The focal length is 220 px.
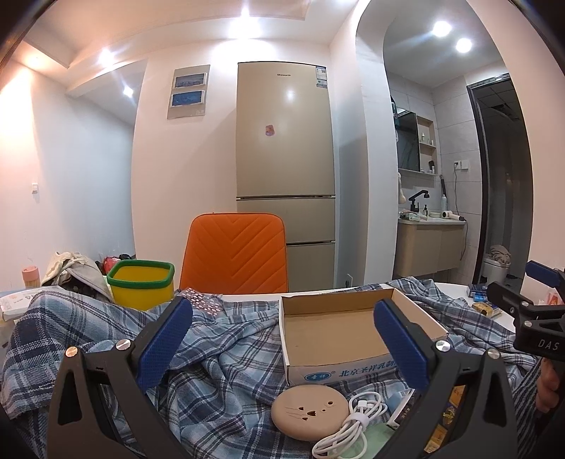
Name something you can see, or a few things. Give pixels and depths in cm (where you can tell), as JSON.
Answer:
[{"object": "crumpled blue plaid shirt", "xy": [219, 357], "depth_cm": 26.1}, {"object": "orange chair", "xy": [235, 252], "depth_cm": 70.2}, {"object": "coiled white cable", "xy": [357, 424]}, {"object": "round tan disc", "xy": [309, 411], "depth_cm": 16.4}, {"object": "empty cardboard box", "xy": [339, 332], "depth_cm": 33.4}]

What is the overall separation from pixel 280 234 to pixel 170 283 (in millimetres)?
391

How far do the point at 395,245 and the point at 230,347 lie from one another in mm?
1330

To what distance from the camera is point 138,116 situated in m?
1.326

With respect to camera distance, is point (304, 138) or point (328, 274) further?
point (328, 274)

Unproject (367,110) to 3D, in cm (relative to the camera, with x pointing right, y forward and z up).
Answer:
(55.1, 115.1, 80.8)

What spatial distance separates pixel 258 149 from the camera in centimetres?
104.0

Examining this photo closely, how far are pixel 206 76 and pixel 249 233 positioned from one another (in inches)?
60.80

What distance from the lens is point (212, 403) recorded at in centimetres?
18.4

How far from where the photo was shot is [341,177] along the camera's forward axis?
1617mm

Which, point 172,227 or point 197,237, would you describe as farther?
point 172,227

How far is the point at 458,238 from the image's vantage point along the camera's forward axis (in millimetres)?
1398

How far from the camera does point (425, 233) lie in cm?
131.6

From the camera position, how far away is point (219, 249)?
70.9 centimetres

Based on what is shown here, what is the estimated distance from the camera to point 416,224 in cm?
128.7

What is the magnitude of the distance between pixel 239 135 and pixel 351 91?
0.922 meters

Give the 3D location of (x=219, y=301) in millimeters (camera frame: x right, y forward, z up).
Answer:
(-135, 441, -142)

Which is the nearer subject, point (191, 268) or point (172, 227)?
point (191, 268)
